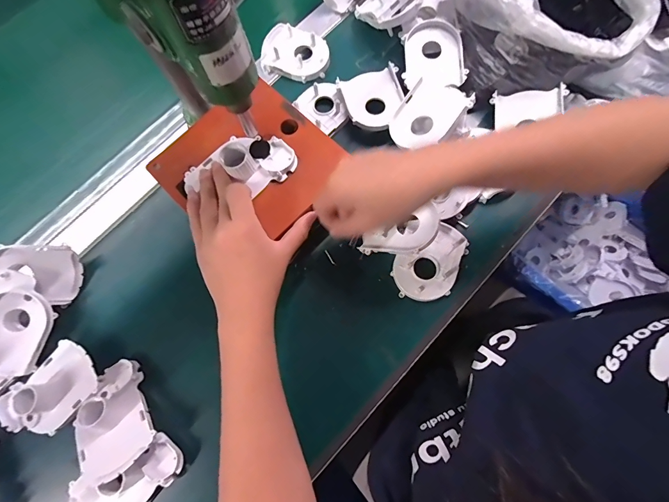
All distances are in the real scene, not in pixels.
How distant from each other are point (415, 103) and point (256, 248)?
0.237m

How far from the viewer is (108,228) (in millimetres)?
418

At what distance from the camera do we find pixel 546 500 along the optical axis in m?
0.186

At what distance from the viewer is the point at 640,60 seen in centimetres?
40.2

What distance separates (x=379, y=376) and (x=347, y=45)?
0.405 m

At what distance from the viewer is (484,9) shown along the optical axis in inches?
15.08

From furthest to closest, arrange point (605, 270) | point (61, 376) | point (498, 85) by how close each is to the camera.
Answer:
1. point (605, 270)
2. point (498, 85)
3. point (61, 376)

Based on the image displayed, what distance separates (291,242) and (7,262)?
30.1 centimetres

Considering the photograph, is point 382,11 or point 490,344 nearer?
point 490,344

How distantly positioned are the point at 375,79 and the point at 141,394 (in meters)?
0.426

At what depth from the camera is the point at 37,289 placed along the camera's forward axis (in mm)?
370

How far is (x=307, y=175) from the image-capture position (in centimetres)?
33.9

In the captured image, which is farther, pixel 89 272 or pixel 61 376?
pixel 89 272

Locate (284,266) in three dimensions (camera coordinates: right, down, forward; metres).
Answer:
(-0.044, 0.014, 0.319)

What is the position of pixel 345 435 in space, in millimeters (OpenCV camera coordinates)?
(10, 171, 331)

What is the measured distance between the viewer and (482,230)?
0.386 meters

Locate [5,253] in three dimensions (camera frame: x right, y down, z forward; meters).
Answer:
(-0.339, 0.002, 0.368)

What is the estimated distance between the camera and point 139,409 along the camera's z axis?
1.116 ft

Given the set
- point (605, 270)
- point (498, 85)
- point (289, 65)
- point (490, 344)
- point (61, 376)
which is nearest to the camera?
point (490, 344)

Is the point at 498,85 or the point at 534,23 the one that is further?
the point at 498,85

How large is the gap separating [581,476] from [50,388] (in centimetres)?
44.3

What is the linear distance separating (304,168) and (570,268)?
650 millimetres

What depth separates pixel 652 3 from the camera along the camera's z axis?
1.172ft
